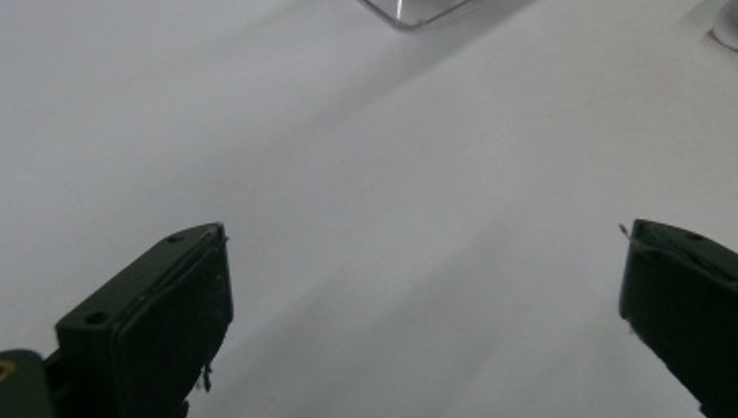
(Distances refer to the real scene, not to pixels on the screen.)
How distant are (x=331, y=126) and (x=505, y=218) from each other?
0.07 meters

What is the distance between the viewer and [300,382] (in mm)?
117

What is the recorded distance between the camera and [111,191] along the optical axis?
0.15 m

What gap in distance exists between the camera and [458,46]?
189 millimetres

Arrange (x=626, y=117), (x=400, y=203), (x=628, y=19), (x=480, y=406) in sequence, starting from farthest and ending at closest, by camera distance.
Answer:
(x=628, y=19) > (x=626, y=117) > (x=400, y=203) > (x=480, y=406)

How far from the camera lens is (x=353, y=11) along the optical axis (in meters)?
0.20

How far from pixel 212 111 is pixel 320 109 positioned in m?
0.04

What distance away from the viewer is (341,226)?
0.14 m

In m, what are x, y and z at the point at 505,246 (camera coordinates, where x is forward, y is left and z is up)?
(0.139, -0.043, -0.012)

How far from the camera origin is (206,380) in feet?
0.35

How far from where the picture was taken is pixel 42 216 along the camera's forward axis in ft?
0.47

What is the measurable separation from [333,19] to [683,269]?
0.17 metres

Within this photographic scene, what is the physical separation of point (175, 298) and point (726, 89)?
21.9cm

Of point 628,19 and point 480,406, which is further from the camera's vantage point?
point 628,19

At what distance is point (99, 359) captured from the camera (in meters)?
0.06

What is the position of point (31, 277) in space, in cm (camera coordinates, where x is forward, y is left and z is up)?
(13.1, 9.9, -2.0)

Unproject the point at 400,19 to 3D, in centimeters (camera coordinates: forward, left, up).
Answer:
(19.7, -1.4, 8.4)

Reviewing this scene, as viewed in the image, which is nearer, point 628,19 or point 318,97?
point 318,97

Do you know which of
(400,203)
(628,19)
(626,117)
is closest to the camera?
(400,203)

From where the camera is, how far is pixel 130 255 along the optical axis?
13.6 cm

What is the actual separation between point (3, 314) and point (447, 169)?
5.51 inches

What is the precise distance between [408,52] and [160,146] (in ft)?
0.34

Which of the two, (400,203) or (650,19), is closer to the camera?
(400,203)
